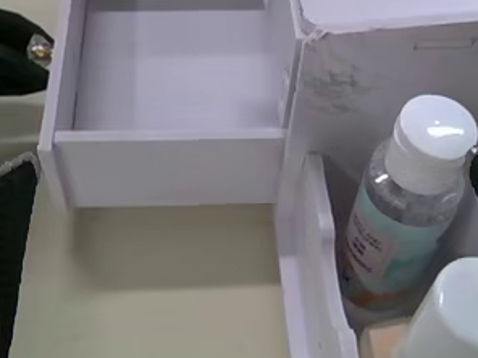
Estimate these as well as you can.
Does the bottle near 412,187 measure less than 4 centimeters from side to side? yes
How far away does the bottle near 412,187 sit from the point where this was shot? Round it. 18 centimeters
